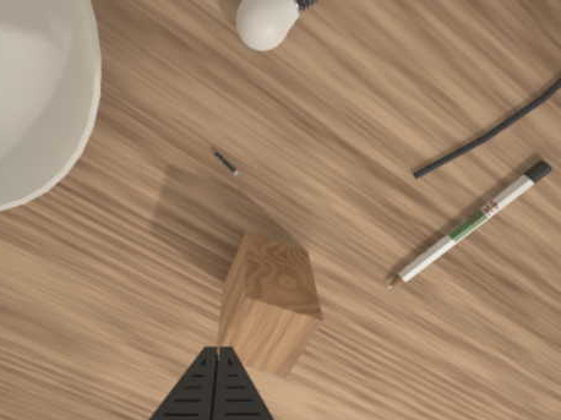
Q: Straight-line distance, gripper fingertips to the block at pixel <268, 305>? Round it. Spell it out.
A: eight centimetres
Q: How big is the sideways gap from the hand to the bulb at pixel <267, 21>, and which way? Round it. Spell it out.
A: two centimetres right
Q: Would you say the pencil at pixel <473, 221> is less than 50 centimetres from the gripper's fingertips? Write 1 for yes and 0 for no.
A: 1
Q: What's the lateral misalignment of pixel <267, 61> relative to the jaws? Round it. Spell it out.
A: two centimetres right
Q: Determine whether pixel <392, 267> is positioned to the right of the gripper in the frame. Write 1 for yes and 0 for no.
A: 1
